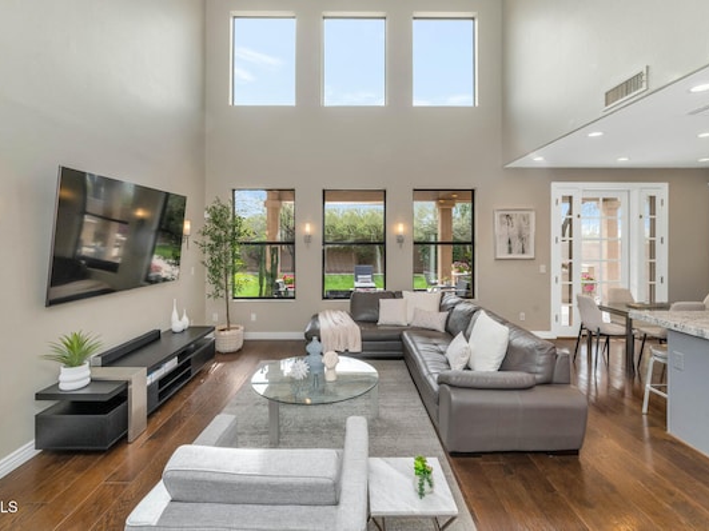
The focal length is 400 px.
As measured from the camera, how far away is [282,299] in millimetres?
6802

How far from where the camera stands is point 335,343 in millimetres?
5331

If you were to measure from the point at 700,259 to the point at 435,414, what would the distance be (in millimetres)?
6200

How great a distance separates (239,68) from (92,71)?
3.56 meters

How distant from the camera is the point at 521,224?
266 inches

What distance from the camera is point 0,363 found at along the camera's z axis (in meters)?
2.73

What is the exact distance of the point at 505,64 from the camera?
21.6 feet

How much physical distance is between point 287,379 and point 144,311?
7.54 feet

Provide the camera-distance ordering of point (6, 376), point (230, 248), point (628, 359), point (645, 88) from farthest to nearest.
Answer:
point (230, 248) → point (628, 359) → point (645, 88) → point (6, 376)

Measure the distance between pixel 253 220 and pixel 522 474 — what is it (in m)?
5.48

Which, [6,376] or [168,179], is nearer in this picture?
[6,376]

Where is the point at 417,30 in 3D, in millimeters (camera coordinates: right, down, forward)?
(1070, -4026, 6807)

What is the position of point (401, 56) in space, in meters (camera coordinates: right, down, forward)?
(0.78, -3.51, 6.70)

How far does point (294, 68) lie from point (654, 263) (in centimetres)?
687

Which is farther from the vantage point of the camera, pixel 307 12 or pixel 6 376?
pixel 307 12

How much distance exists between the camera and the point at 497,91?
6724 millimetres

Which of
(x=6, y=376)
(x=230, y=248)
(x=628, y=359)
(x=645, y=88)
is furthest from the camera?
(x=230, y=248)

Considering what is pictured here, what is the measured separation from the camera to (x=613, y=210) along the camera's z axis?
677 cm

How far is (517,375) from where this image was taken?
9.83 ft

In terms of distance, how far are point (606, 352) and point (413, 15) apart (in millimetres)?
6141

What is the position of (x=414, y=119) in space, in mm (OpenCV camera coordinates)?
(1014, -2471, 6737)

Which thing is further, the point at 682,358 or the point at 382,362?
the point at 382,362

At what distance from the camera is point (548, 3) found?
197 inches
